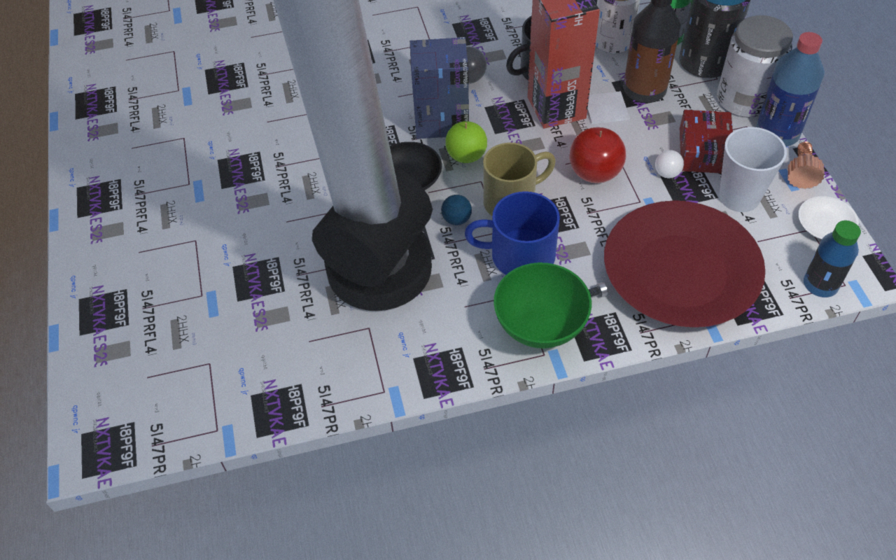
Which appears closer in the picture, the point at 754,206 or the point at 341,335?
the point at 341,335

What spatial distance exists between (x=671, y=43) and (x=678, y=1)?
0.127 m

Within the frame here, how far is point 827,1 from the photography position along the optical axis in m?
2.541

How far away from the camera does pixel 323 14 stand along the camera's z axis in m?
0.900

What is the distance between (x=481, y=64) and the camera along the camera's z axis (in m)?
1.447

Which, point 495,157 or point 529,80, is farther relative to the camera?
point 529,80

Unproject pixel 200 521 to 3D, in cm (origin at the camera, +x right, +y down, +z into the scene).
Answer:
(-45.5, 44.3, 172.4)

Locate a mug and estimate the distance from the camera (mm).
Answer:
(512, 168), 1329 mm

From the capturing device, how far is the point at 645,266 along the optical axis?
1.257m

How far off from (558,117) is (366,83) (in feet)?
1.613

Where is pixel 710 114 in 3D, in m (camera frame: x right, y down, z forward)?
(0.383, -0.242, 1.370)

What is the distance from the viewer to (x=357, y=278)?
1.195 m

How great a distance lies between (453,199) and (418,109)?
0.167 meters

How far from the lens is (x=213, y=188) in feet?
4.488

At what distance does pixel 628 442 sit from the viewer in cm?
179.1

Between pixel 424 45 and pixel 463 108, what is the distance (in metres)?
0.106

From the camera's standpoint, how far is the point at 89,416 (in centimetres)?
115.2

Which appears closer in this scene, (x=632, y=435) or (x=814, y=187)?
(x=814, y=187)
